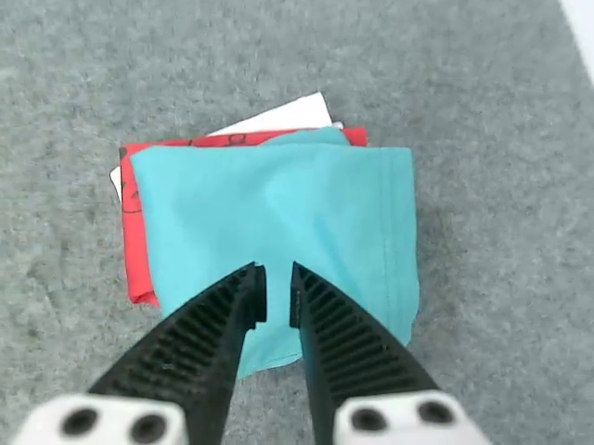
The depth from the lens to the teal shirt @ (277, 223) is 250 mm.
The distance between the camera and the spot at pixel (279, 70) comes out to 336 mm.
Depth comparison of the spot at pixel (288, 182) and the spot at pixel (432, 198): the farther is the spot at pixel (432, 198).
